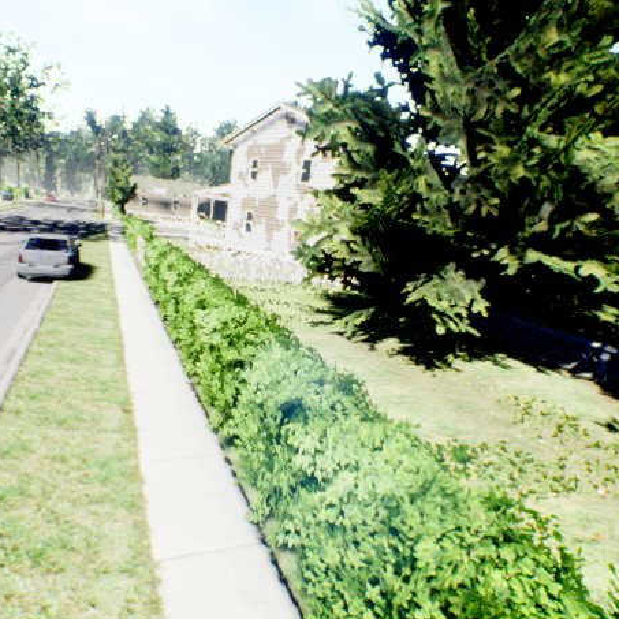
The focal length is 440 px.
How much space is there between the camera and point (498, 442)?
8.18m

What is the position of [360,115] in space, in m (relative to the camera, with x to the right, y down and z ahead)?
(1.26, -5.03, 11.39)

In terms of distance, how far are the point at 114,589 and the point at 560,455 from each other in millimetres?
7511

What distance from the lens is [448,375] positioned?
1172 cm

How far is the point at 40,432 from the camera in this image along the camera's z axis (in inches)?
235

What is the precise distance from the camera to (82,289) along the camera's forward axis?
49.0 ft

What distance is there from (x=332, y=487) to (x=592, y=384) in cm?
1217

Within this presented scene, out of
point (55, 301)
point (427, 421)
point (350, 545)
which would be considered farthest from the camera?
point (55, 301)

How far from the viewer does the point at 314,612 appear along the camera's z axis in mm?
3957

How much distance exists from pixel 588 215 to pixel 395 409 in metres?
5.94

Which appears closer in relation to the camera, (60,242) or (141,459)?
(141,459)

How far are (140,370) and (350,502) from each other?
6510mm

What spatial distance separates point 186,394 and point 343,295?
574 inches

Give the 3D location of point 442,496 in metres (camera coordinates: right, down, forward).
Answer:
(0.95, 1.37, 3.28)

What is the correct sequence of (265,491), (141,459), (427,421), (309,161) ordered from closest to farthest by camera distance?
1. (265,491)
2. (141,459)
3. (427,421)
4. (309,161)

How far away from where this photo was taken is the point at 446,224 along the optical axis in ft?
36.8

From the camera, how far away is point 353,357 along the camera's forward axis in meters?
12.0

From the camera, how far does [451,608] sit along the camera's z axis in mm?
2517

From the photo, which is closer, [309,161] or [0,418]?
[0,418]

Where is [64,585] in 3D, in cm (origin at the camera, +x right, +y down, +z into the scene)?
(-218, 245, 376)

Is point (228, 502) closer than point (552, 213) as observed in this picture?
Yes

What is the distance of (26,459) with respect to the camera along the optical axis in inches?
210

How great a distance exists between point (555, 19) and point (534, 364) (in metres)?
9.47
